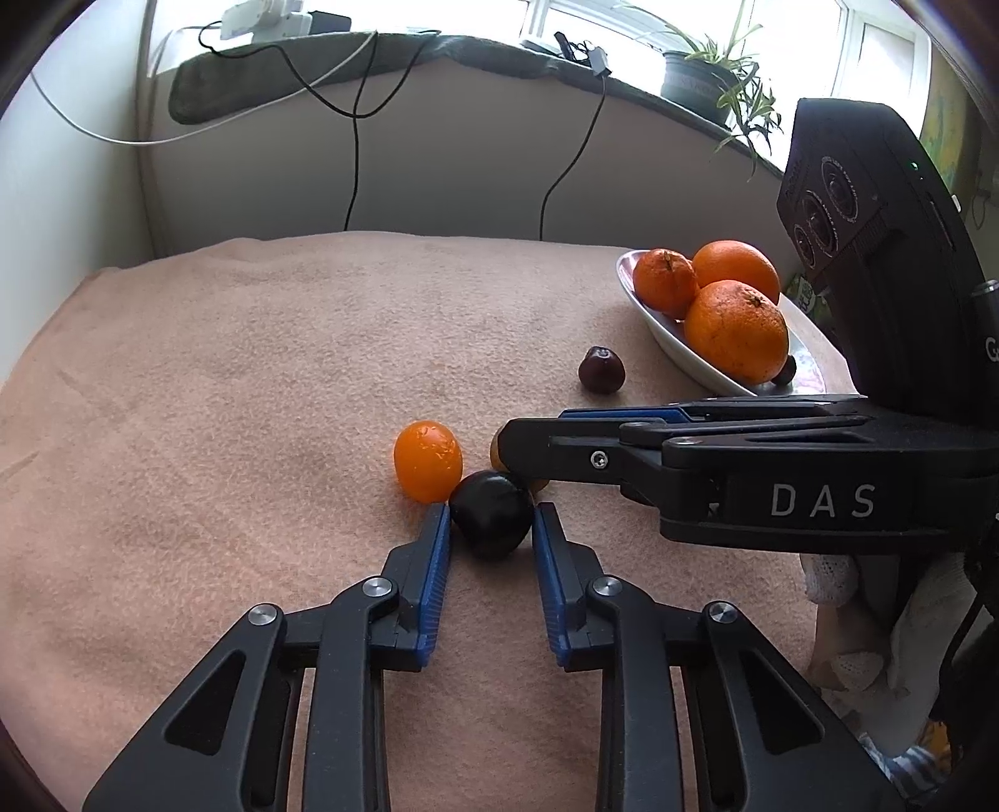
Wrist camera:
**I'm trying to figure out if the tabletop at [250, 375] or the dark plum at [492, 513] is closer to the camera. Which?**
The dark plum.

